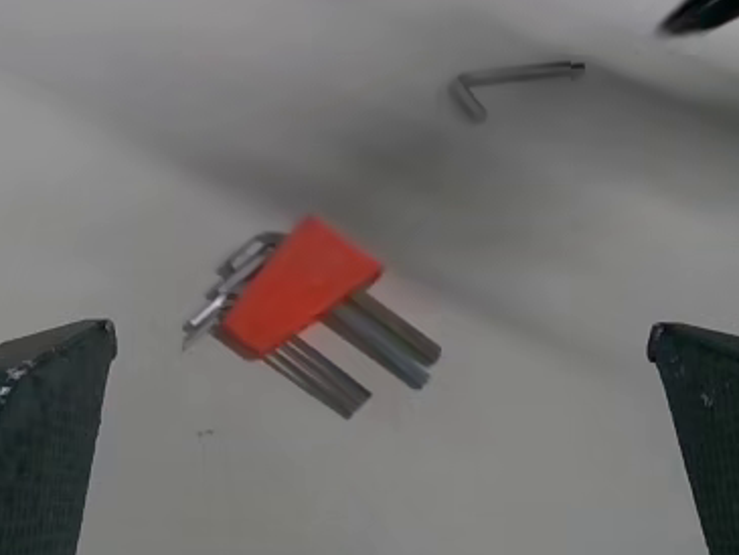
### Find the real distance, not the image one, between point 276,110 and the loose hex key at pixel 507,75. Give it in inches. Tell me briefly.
The straight-line distance between point 276,110 and the loose hex key at pixel 507,75 is 3.9in.

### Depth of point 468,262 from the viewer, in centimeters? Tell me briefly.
The z-distance from the camera to point 468,262 is 24.8cm.

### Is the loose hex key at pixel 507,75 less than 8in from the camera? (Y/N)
N.

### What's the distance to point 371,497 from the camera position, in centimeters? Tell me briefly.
Point 371,497 has a depth from the camera of 18.8cm.

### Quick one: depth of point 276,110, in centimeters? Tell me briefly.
Looking through the camera, point 276,110 is about 28.0cm away.

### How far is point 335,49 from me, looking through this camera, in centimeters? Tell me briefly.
Point 335,49 is at a depth of 31.3cm.

